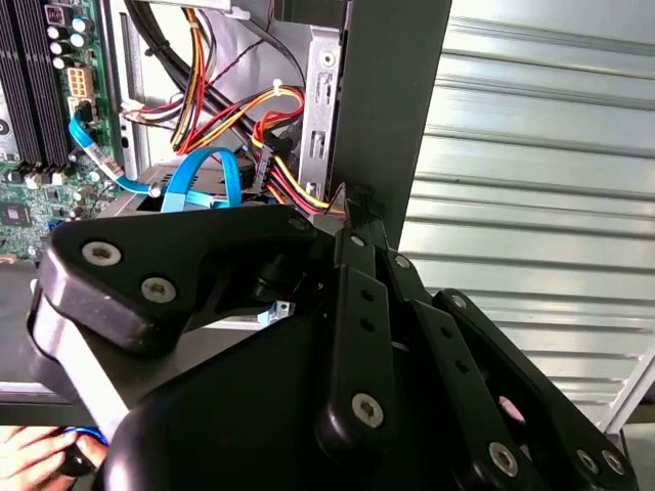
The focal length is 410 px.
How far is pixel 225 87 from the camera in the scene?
12.02 inches

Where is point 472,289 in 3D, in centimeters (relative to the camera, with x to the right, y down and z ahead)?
(15.2, 4.8, 42.0)

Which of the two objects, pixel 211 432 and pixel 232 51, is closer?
pixel 211 432

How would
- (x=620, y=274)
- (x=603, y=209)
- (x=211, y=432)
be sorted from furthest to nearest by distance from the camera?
(x=620, y=274) > (x=603, y=209) > (x=211, y=432)

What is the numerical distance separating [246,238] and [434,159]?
28.6 cm

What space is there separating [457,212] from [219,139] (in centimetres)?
22.1

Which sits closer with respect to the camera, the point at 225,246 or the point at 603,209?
the point at 225,246

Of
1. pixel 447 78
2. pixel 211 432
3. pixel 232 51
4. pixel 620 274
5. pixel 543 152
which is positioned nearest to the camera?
pixel 211 432

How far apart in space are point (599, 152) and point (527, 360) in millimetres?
332

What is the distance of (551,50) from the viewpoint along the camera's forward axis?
31.4 centimetres

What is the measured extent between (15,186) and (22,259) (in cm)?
6.8

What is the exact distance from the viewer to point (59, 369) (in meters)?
0.077

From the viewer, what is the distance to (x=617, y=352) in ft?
1.566

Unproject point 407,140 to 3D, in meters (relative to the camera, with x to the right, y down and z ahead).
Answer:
(0.034, -0.042, 0.166)

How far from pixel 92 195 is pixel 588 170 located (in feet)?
1.412

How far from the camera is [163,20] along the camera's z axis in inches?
11.07

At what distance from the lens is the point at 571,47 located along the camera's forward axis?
0.313 meters

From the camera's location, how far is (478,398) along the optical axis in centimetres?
7.9

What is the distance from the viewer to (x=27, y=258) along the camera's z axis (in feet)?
1.143

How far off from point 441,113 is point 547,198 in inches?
5.37

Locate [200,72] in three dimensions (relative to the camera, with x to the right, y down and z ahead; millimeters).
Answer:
(-75, -102, 240)

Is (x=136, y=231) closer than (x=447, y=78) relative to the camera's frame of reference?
Yes

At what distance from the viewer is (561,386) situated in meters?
0.495
